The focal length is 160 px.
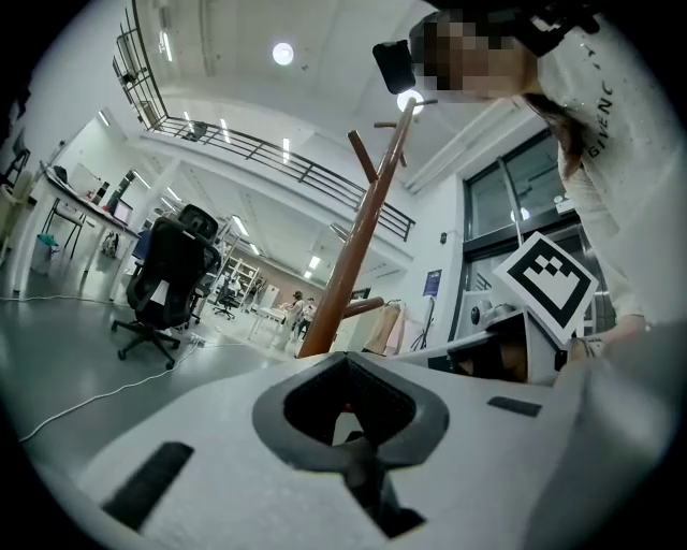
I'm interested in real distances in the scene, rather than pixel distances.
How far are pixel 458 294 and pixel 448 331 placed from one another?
62.4 centimetres

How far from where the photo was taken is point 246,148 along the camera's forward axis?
8.815 feet

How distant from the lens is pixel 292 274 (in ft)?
17.424

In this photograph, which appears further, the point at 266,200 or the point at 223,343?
the point at 266,200

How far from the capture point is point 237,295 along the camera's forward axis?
469.5 centimetres

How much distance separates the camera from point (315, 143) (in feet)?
10.942

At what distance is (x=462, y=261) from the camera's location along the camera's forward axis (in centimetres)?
245.0

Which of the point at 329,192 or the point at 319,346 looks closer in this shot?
the point at 319,346

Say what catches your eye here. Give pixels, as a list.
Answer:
- dark strap (360, 478)

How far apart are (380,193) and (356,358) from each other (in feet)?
0.726

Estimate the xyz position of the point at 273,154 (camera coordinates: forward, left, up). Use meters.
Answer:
(2.845, 1.516, 2.548)

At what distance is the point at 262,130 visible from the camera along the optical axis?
295.2 centimetres

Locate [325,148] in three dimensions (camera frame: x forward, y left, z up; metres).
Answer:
(3.388, 0.449, 3.051)

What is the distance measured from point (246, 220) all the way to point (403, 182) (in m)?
4.557

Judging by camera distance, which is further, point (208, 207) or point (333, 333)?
point (208, 207)

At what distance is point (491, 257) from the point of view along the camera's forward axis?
2137 mm

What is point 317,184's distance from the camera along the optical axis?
122.95 inches

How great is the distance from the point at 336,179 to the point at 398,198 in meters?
1.652
